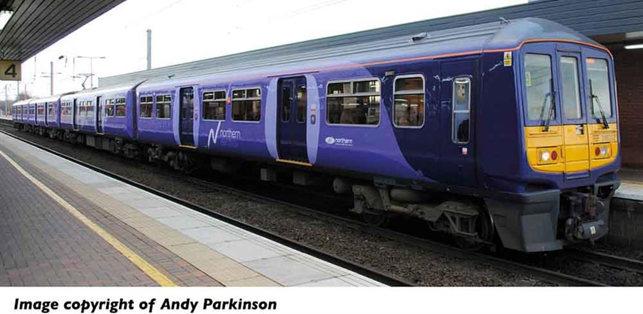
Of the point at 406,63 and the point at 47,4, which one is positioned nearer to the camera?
the point at 406,63

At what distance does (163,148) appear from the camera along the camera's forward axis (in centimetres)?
1609

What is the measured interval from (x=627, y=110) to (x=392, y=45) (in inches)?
315

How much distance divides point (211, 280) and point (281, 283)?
0.72 m

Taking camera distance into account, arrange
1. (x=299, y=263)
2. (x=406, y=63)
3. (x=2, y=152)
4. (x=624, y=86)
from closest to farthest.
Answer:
(x=299, y=263), (x=406, y=63), (x=624, y=86), (x=2, y=152)

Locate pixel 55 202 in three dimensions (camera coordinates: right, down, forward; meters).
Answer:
(-5.03, 0.85, 9.41)

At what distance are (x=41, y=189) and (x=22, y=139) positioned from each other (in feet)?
79.7

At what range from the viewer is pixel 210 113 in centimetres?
1258

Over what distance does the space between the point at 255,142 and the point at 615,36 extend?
7938 mm

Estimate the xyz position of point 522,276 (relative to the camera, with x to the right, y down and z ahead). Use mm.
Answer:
(2512, 1489, 6215)

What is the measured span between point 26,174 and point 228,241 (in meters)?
9.50

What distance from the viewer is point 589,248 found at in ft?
24.8

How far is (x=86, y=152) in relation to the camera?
24.0 meters

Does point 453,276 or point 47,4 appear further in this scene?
point 47,4

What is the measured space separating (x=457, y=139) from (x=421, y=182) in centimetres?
90

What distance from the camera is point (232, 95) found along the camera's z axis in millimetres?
11641

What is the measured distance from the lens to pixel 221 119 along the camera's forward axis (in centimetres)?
1208

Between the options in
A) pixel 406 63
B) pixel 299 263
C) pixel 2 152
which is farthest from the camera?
pixel 2 152

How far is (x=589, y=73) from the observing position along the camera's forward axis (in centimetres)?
689

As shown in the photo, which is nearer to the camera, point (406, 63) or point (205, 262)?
point (205, 262)

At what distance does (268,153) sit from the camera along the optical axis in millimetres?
10477

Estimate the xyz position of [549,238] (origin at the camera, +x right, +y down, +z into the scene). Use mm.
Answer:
(2835, 1013, 6180)

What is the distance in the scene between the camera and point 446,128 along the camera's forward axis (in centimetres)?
662
